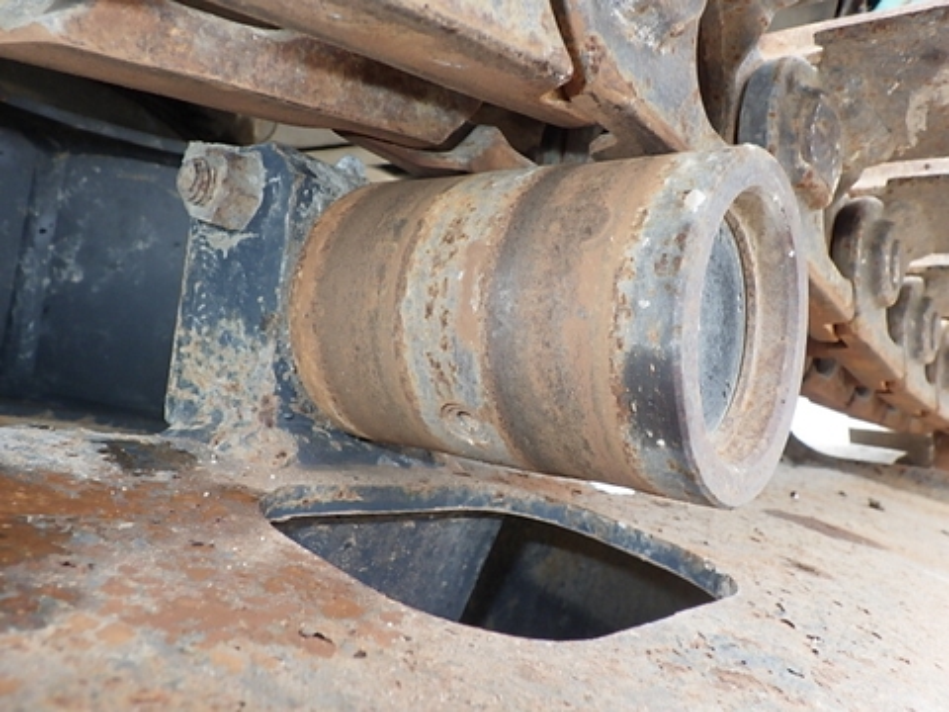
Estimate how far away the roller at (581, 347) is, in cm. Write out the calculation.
Edge pixels: (290, 324), (806, 324)
Actual size: about 20.3 cm
Size in pixels = 806 - 290 = 516 px
Focal length: about 770 px
Depth = focal length * actual size / size in pixels = 770 * 20.3 / 516 = 30.3 cm
